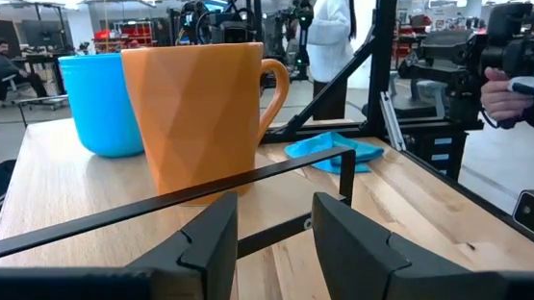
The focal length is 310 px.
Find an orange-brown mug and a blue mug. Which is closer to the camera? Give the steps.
Orange-brown mug: pixel (199, 103), depth ≈ 17.4 cm
Blue mug: pixel (100, 103), depth ≈ 27.8 cm
Depths: 17.4 < 27.8
Closer: orange-brown mug
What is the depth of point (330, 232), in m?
0.09
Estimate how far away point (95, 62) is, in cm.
26.5
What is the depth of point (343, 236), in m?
0.08
